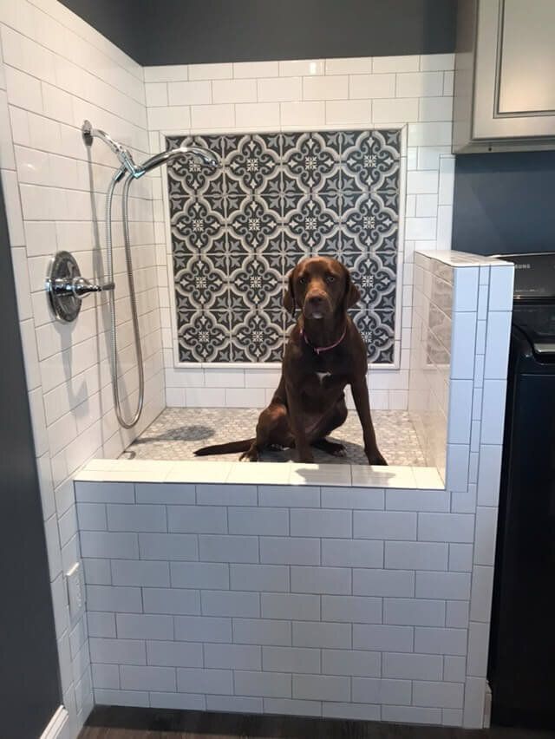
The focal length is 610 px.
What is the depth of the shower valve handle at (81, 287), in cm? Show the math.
Opposite edges: (48, 287), (114, 287)
Real size: about 17.2 cm
Size in the image = 114 - 48 = 66 px
Distance = focal length * real size / size in the image = 610 * 17.2 / 66 = 159.0 cm
